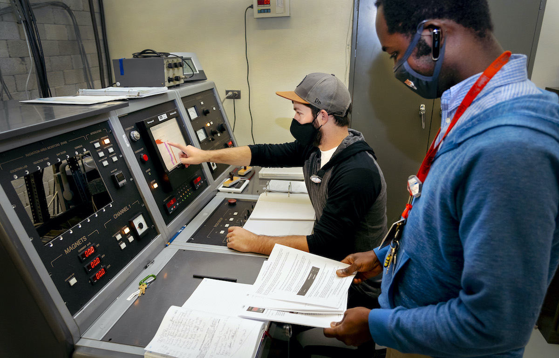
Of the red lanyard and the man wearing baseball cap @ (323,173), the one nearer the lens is the red lanyard.
